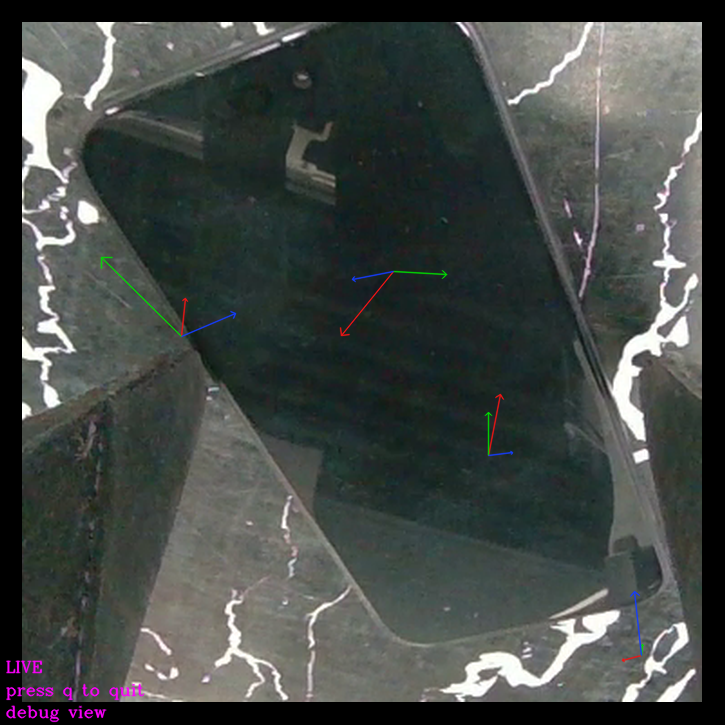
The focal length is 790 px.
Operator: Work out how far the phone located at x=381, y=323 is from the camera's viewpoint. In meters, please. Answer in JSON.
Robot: {"answer_m": 0.151}
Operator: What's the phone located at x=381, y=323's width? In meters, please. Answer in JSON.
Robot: {"answer_m": 0.072}
